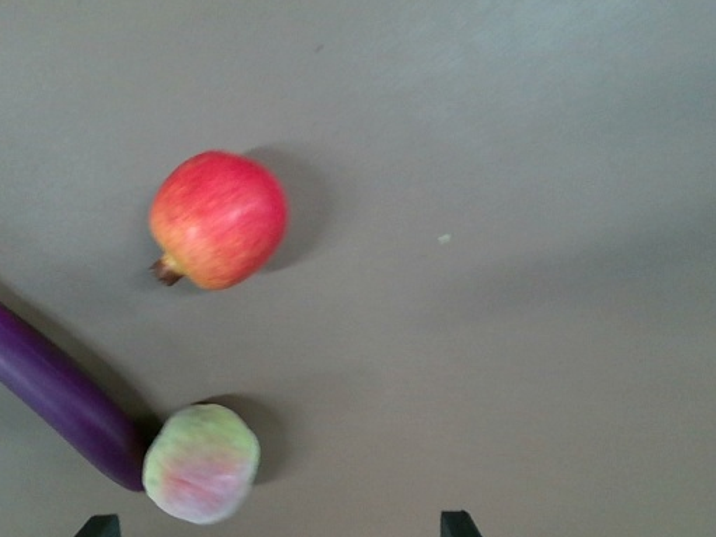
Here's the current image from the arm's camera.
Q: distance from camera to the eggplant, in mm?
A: 345 millimetres or so.
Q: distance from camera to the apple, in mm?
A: 281 millimetres or so.
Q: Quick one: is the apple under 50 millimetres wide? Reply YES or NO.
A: NO
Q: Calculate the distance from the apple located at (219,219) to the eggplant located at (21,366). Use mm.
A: It's about 173 millimetres.
